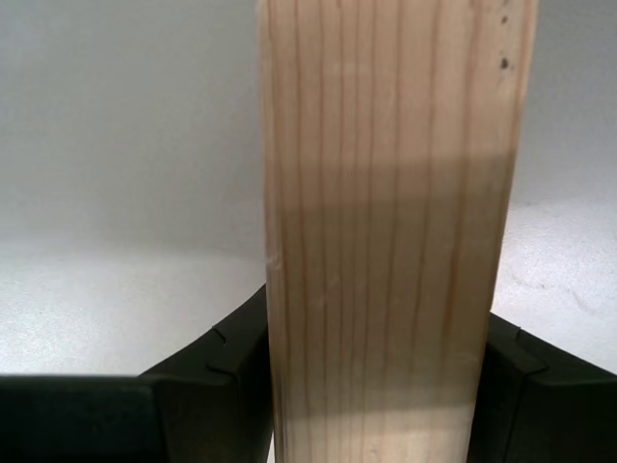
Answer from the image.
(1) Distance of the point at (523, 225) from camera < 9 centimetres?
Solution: no
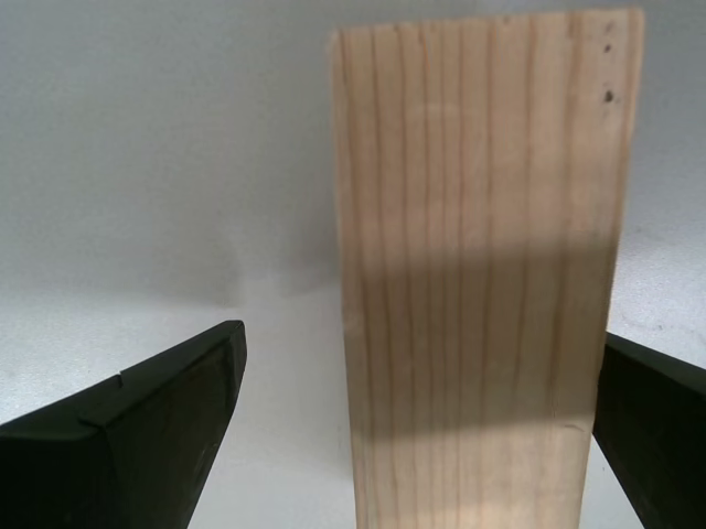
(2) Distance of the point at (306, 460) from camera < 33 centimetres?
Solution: yes
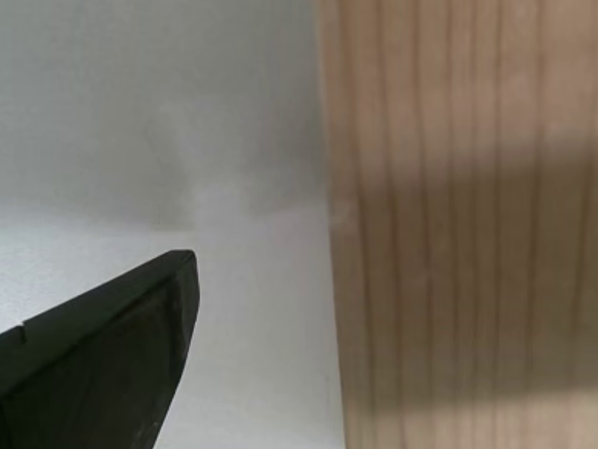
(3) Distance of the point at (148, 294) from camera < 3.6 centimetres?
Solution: no
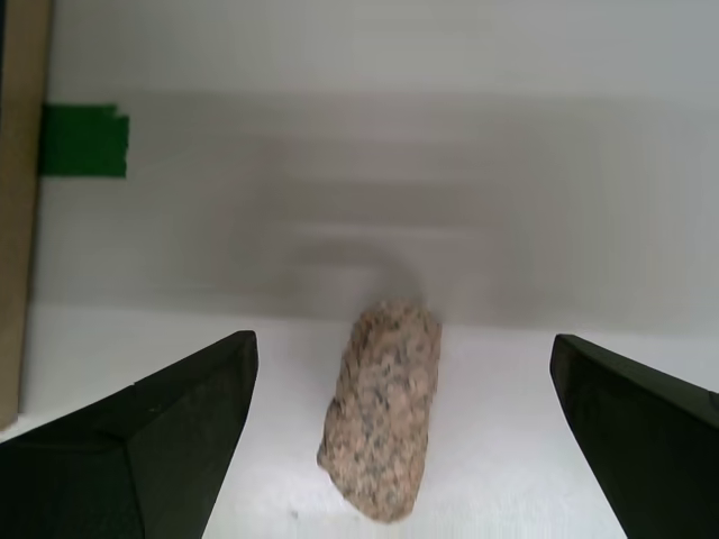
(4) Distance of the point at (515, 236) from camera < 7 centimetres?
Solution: no
